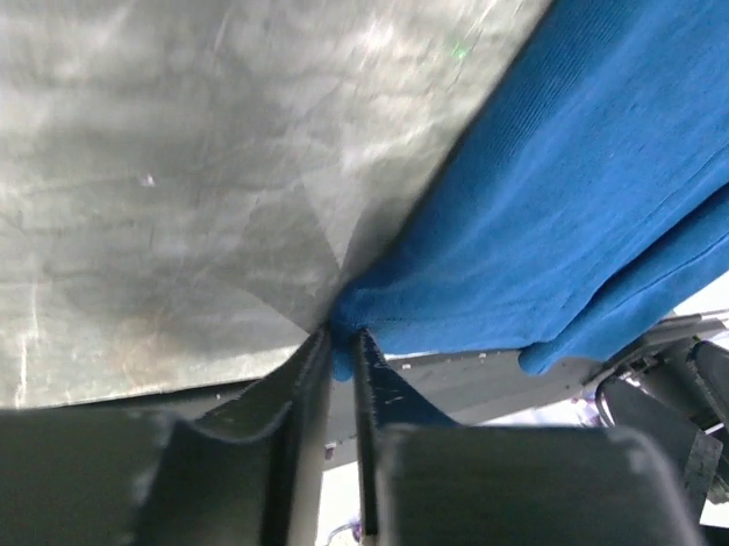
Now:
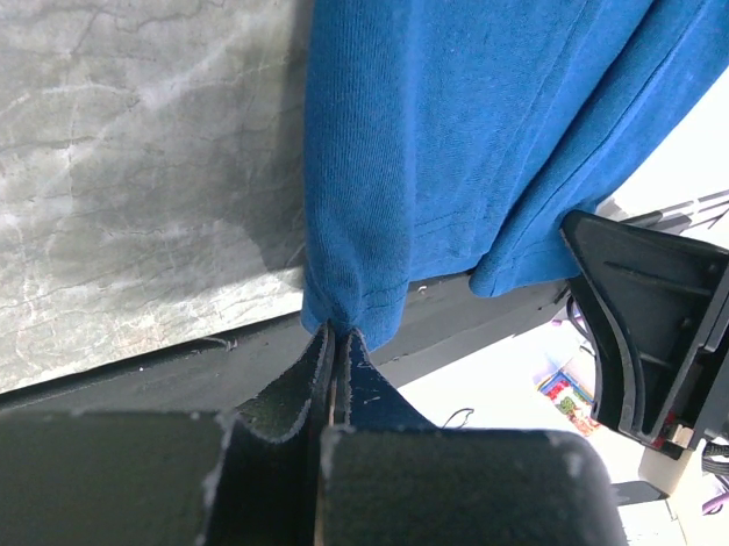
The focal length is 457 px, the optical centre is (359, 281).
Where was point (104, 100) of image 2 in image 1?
[311, 155]
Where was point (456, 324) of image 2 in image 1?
[493, 392]
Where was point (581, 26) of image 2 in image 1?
[721, 150]
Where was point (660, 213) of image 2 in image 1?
[700, 316]
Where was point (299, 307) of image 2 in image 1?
hidden
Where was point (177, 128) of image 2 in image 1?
[357, 188]
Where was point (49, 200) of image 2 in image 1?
[220, 235]
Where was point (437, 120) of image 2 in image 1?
[569, 214]
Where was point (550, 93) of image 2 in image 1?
[669, 204]
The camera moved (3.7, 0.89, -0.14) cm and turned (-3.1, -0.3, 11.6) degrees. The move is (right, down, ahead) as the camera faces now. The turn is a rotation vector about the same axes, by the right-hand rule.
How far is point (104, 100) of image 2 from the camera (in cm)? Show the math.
In image 1: (311, 155)
Lens distortion: small
Corrected for the turn = (311, 155) rotated by (3.1, 0.3, -11.6) degrees = (285, 141)
Disparity in x = 285 - 104 = 181 px
Pixels from centre = 285 - 359 = -74 px
Depth = (focal length * move right - pixels from centre * move ahead) / disparity = (457 * 3.7 - (-74) * (-0.14)) / 181 = (1690.9 - 10.36) / 181 = 1680.54 / 181 = 9.3 cm
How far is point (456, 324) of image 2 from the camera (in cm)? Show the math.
In image 1: (493, 392)
Lens distortion: small
Corrected for the turn = (493, 392) rotated by (3.1, 0.3, -11.6) degrees = (511, 337)
Disparity in x = 511 - 456 = 55 px
Pixels from centre = 511 - 359 = 152 px
Depth = (focal length * move right - pixels from centre * move ahead) / disparity = (457 * 3.7 - 152 * (-0.14)) / 55 = (1690.9 - (-21.28)) / 55 = 1712.18 / 55 = 31.1 cm
